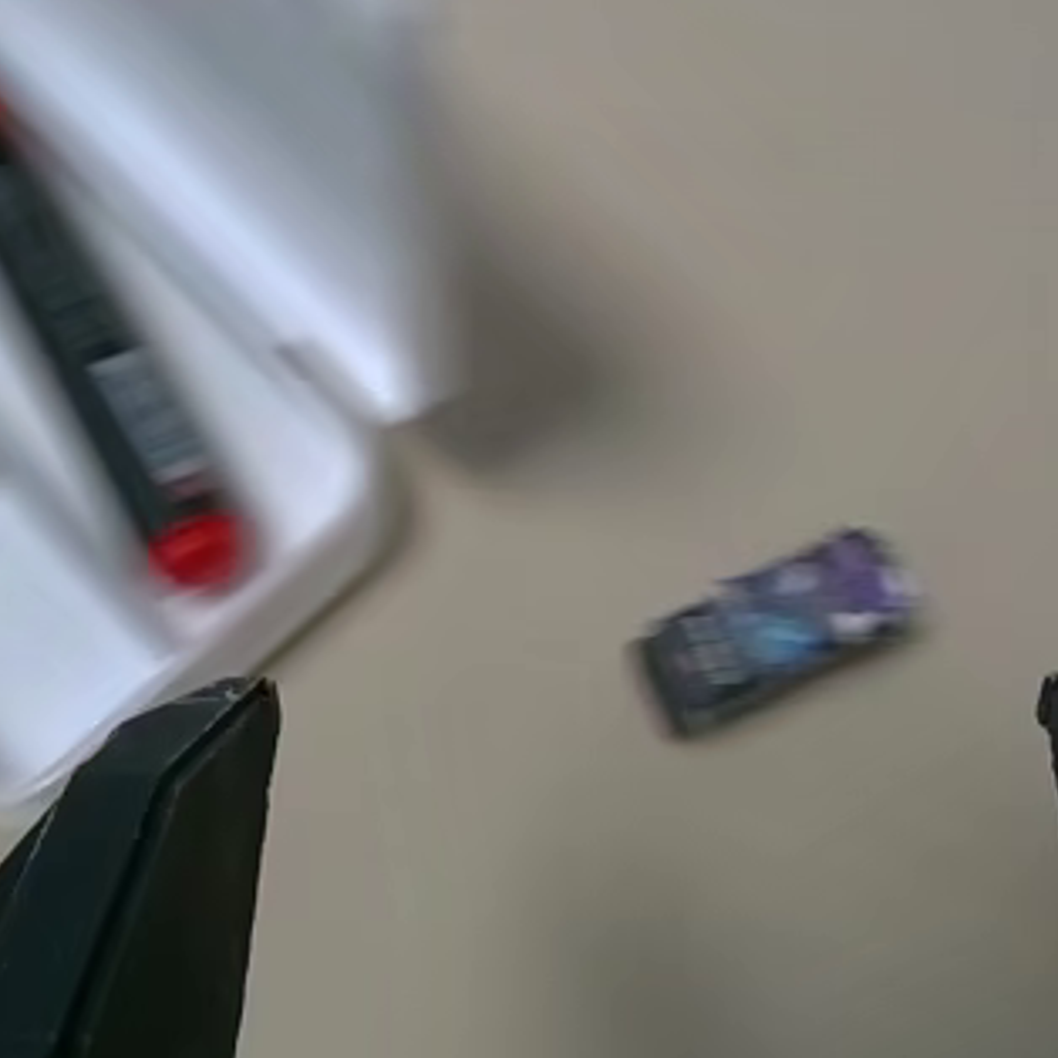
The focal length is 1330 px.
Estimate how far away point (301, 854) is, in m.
0.208
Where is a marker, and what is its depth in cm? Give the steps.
Position in the image: (143, 432)
Edge pixels: (29, 325), (103, 284)
Size in the image = √((103 − 29)² + (325 − 284)²) = 85 px
Physical size ≈ 1.4 cm
Depth = focal length × physical size ÷ size in the image = 1330 × 1.4 ÷ 85 = 21.9 cm
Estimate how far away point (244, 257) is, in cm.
22.0
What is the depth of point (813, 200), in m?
0.238
